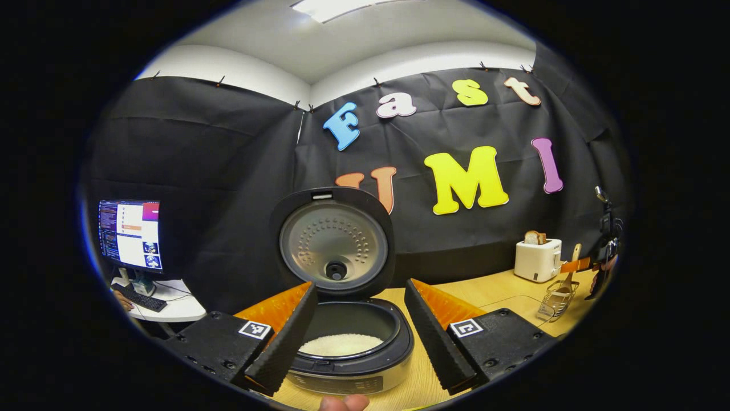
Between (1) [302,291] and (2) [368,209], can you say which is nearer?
(1) [302,291]

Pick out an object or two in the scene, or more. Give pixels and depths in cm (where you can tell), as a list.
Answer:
- rice cooker (349, 343): 25.4 cm
- chopstick holder (558, 296)
- wooden table (502, 291): 41.4 cm
- white toaster (536, 260)

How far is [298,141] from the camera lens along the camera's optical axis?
106.9cm

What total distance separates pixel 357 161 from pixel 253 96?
0.824 metres

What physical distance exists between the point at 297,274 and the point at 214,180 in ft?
2.378

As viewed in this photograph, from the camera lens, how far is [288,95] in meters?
1.414

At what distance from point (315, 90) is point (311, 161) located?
4.502ft

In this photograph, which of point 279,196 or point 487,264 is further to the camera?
point 279,196

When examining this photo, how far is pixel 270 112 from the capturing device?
0.878 meters

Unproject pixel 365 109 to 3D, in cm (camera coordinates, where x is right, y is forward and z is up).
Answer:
(1.1, 91.8, 64.6)

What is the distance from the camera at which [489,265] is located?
1.961 feet

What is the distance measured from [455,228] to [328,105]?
1.143 metres

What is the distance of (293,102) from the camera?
1061 millimetres

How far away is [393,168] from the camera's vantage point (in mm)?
817

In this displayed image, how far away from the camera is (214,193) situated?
64.1cm

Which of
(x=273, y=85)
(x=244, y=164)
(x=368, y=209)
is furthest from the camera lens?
(x=273, y=85)

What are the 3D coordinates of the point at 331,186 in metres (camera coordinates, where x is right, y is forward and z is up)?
(-0.048, 0.271, 0.035)

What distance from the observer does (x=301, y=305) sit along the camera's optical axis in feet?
0.338
